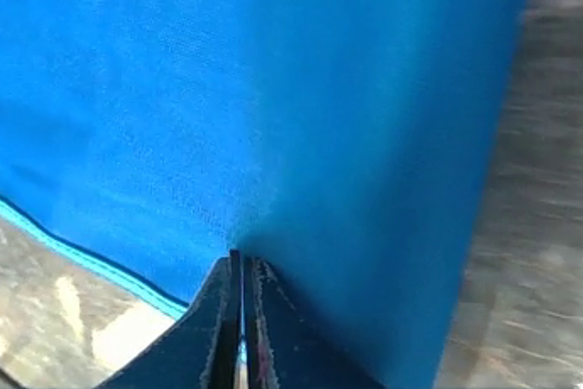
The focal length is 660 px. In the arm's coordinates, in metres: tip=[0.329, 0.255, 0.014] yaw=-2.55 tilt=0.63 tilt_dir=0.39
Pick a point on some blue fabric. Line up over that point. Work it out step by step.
Blue fabric: at (196, 16)
Spot straight below the gripper: (244, 274)
Offset right in the picture ≈ -0.011 m
Offset up in the picture ≈ 0.058 m
Picture right, in the arm's axes = (cos(yaw), sin(yaw)) = (cos(-2.55), sin(-2.55)) = (-0.830, -0.558)
Picture up, in the arm's axes = (-sin(yaw), cos(yaw)) = (0.558, -0.830)
Move = offset right × picture right + offset up × picture up = -0.011 × (-0.830, -0.558) + 0.058 × (0.558, -0.830) = (0.041, -0.042) m
New position = tip + move = (0.329, 0.255) + (0.041, -0.042) = (0.370, 0.213) m
Length of the move = √(0.041² + (-0.042)²) = 0.059 m
Already lined up (within 0.02 m)? 0.059 ≥ 0.02, so no
